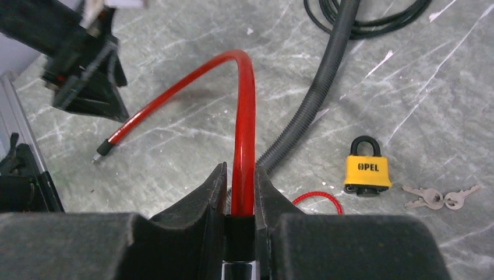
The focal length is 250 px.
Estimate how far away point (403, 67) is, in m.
0.325
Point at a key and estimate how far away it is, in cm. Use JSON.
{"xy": [455, 198], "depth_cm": 27.8}
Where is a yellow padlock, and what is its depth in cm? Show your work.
Position in the image: (367, 182)
Edges: (366, 196), (372, 138)
Apparent span = sqrt((372 - 366)^2 + (196 - 138)^2) = 58 px
Actual span: about 7.0 cm
Distance = focal length * actual span / apparent span = 250 * 7.0 / 58 = 30.2 cm
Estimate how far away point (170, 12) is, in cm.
45.9
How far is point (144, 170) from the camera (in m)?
0.401
